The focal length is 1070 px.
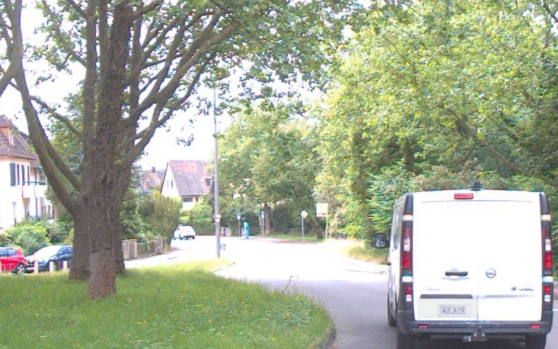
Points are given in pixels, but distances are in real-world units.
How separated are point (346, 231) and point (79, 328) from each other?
2341 inches

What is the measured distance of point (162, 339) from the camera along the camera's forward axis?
12470 millimetres

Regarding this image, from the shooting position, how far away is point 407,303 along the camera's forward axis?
40.1ft

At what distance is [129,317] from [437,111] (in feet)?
78.2

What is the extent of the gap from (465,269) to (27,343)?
16.1 feet

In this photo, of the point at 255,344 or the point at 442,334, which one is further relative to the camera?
the point at 442,334

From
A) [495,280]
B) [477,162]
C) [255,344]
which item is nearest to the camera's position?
[255,344]

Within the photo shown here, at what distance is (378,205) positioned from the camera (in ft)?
152

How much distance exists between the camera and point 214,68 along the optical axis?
31991 millimetres

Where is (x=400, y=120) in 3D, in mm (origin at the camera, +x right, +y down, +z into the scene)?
(4837, -2056, 42528)

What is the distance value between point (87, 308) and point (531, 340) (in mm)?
7102

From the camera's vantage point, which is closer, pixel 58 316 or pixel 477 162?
pixel 58 316

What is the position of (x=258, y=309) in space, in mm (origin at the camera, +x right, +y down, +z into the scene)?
(-305, 1884, 15684)

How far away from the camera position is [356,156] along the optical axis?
49387 millimetres

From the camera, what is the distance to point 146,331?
12.5 meters

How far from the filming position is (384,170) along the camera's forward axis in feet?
154

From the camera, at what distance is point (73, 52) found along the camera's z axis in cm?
3134

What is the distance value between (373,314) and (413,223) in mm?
6558

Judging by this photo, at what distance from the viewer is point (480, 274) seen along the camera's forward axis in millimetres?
12186

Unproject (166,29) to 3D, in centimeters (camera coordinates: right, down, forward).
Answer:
(-310, -380, 2980)

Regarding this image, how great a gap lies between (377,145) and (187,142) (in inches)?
667

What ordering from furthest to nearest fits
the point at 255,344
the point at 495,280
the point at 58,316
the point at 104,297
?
1. the point at 104,297
2. the point at 58,316
3. the point at 495,280
4. the point at 255,344
